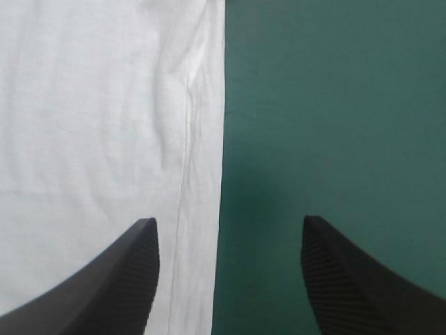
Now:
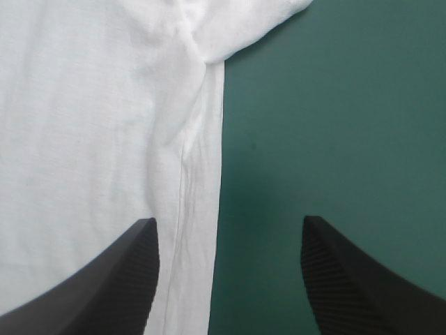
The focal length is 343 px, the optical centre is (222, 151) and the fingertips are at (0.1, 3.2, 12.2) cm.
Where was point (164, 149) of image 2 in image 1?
[169, 75]
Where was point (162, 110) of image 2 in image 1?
[167, 39]
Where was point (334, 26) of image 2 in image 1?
out of view
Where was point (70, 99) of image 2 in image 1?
[79, 33]
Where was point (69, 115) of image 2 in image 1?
[79, 49]
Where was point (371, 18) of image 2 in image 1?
out of view
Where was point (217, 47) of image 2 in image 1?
out of view
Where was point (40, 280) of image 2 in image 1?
[55, 209]
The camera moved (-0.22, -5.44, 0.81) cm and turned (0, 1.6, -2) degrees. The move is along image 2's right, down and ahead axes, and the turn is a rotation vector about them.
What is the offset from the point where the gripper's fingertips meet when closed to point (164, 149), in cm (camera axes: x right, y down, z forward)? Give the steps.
Match in image 1: (169, 75)
Lens distortion: small
Without the rotation = (169, 75) rotated by (0, -1.6, 2) degrees = (162, 73)
Shift in y = 73 - 149 = -76 px
Pixels from centre = 73 - 151 = -78 px
Depth = (focal length * move down - pixels from centre * move ahead) / shift = (343 * (-5.44) - (-78) * 0.81) / (-76) = (-1865.92 - (-63.18)) / (-76) = -1802.74 / (-76) = 23.7 cm
Right of the camera = (x - centre x) * depth / focal length = (164 - 222) * 23.7 / 343 = -4.0 cm
Down from the camera = (y - centre y) * depth / focal length = (149 - 151) * 23.7 / 343 = -0.1 cm
From the fingertips = (right, down, depth) - fingertips = (-4.0, -0.1, 23.7) - (0.1, 3.2, 12.2) = (-4.1, -3.3, 11.5) cm
Between the fingers? no
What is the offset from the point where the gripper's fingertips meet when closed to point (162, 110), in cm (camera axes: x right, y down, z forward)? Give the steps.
Match in image 1: (167, 39)
Lens distortion: small
Without the rotation = (167, 39) rotated by (0, -1.6, 2) degrees = (161, 36)
Shift in y = 36 - 110 = -74 px
Pixels from centre = 36 - 151 = -115 px
Depth = (focal length * move down - pixels from centre * move ahead) / shift = (343 * (-5.44) - (-115) * 0.81) / (-74) = (-1865.92 - (-93.15)) / (-74) = -1772.77 / (-74) = 24.0 cm
Right of the camera = (x - centre x) * depth / focal length = (162 - 222) * 24.0 / 343 = -4.2 cm
Down from the camera = (y - centre y) * depth / focal length = (110 - 151) * 24.0 / 343 = -2.9 cm
From the fingertips = (right, down, depth) - fingertips = (-4.2, -2.9, 24.0) - (0.1, 3.2, 12.2) = (-4.3, -6.1, 11.8) cm
Between the fingers? no
